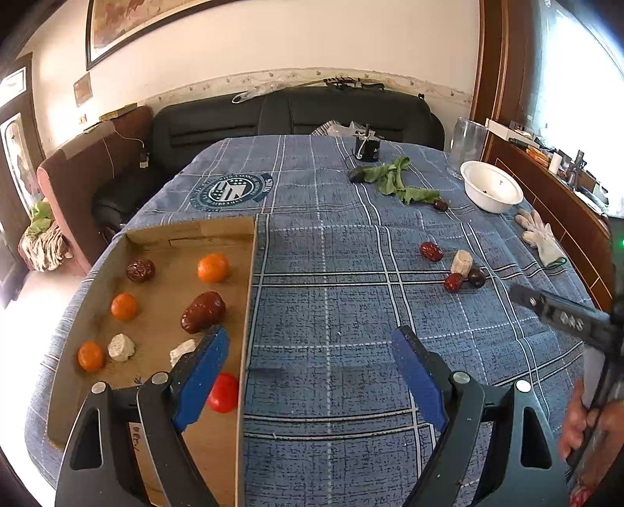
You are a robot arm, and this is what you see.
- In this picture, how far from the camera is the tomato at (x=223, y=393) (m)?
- About 0.146 m
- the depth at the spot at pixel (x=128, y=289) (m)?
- About 0.236 m
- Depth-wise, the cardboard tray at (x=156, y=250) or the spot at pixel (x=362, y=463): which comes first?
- The spot at pixel (x=362, y=463)
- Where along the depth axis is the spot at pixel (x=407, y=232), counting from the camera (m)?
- About 0.302 m
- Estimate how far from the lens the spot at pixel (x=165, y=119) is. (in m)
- About 1.160 m
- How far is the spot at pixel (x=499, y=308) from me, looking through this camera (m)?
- About 0.225 m
